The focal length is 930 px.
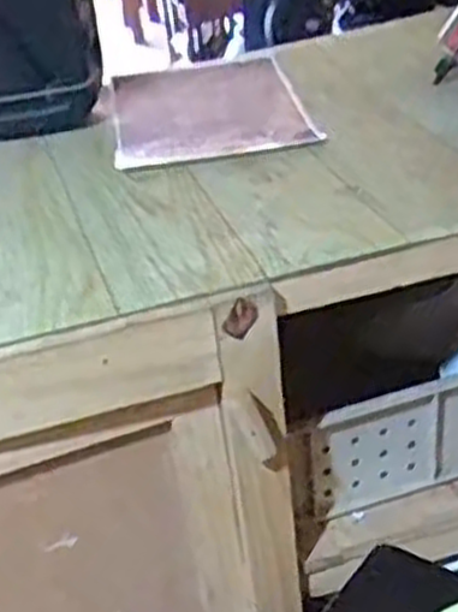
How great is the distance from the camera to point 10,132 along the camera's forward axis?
108.7cm

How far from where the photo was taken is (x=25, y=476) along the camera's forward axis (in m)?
0.81

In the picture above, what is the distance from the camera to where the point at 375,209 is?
0.85 meters

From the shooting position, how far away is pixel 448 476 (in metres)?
0.98

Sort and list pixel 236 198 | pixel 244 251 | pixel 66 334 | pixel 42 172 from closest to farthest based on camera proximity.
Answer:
pixel 66 334
pixel 244 251
pixel 236 198
pixel 42 172

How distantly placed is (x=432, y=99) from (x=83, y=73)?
388 millimetres

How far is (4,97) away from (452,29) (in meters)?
0.51

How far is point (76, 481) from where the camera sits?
82.8cm

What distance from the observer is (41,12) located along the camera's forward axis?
1.02 m

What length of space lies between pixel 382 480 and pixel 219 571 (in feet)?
0.65

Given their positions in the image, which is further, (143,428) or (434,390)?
(434,390)

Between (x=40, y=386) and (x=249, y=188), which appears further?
(x=249, y=188)

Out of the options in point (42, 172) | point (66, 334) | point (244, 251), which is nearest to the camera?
point (66, 334)

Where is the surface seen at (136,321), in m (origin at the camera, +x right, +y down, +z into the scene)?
(-0.073, 0.013, 0.733)

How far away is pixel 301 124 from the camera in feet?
3.51

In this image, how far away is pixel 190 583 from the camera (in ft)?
3.00

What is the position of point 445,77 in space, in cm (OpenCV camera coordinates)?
(24.2, -25.4, 108.4)

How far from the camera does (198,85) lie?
1238mm

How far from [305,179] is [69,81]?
320mm

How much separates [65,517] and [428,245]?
405mm

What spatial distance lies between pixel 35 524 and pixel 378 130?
53.4cm

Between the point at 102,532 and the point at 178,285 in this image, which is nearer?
the point at 178,285

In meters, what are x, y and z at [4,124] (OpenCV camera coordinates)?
(-0.257, -0.206, 1.079)
